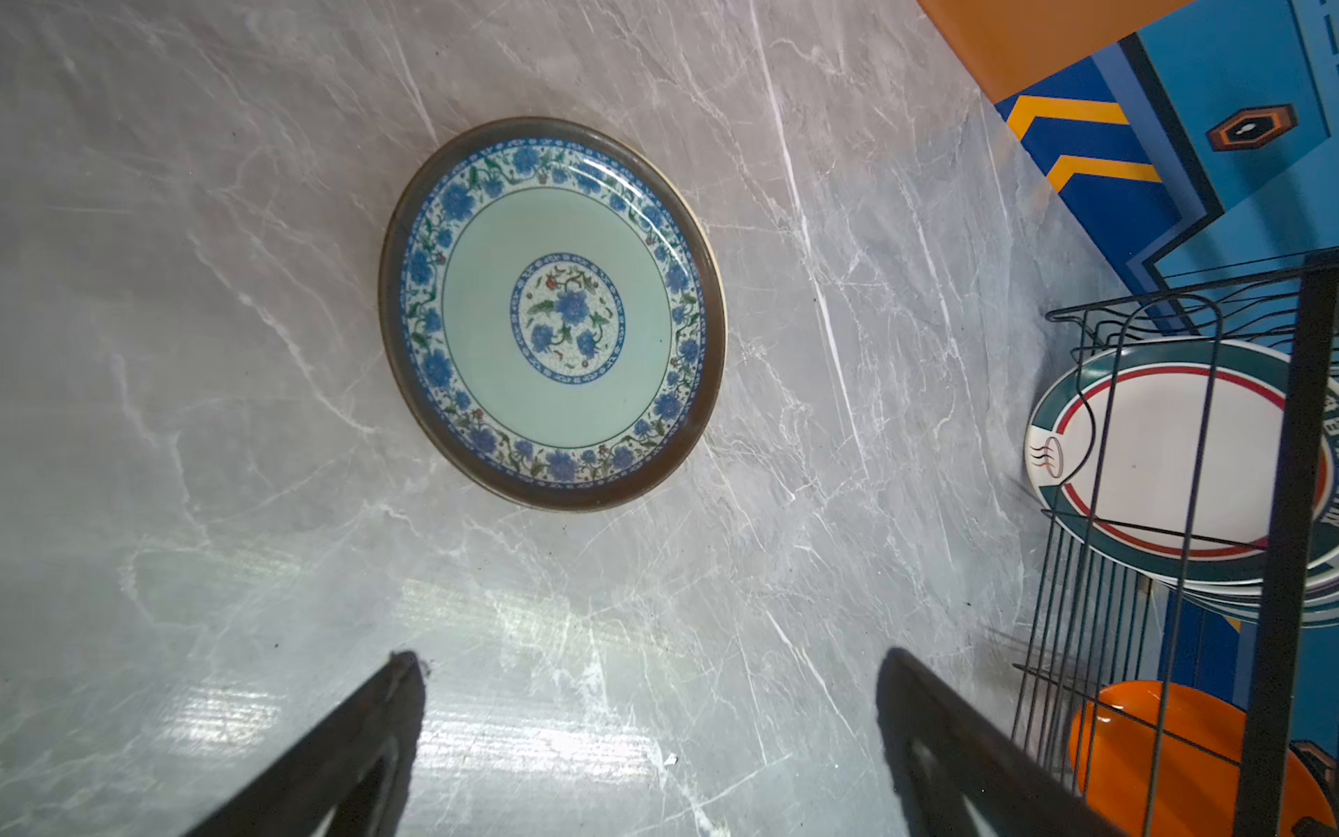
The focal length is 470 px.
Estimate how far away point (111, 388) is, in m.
0.153
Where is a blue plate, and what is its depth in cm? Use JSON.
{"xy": [551, 311], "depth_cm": 20.5}
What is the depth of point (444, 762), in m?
0.201
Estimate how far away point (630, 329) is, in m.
0.226
